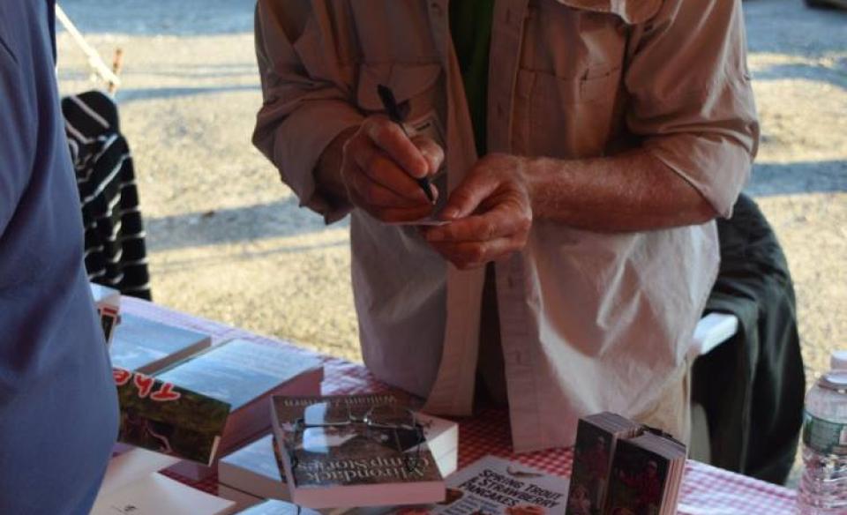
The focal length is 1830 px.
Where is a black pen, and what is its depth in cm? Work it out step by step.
Position in the image: (399, 121)
Opposite edges: (380, 84), (433, 203)
Size in the image = √((433 - 380)² + (203 - 84)²) = 130 px
Actual size ≈ 13.8 cm
Depth = focal length × actual size / size in the image = 1830 × 13.8 / 130 = 194.3 cm
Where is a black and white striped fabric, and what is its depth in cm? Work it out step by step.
Position in the image: (106, 195)
Opposite edges: (86, 93), (127, 294)
Size in the image = √((127 - 86)² + (294 - 93)²) = 205 px
Actual size ≈ 35.6 cm
Depth = focal length × actual size / size in the image = 1830 × 35.6 / 205 = 317.8 cm
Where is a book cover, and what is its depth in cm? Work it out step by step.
Position in the image: (355, 451)
Opposite edges: (275, 433), (438, 470)
Size in the image = √((438 - 275)² + (470 - 433)²) = 167 px
Actual size ≈ 16.7 cm
Depth = focal length × actual size / size in the image = 1830 × 16.7 / 167 = 183.0 cm
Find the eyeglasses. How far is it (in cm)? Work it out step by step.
Position in the image: (374, 423)
Opposite edges: (295, 427), (422, 432)
Size in the image = √((422 - 295)² + (432 - 427)²) = 127 px
Actual size ≈ 13.1 cm
Depth = focal length × actual size / size in the image = 1830 × 13.1 / 127 = 188.8 cm
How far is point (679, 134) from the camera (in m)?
2.009
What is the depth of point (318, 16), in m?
2.115
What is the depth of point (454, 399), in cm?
208.9
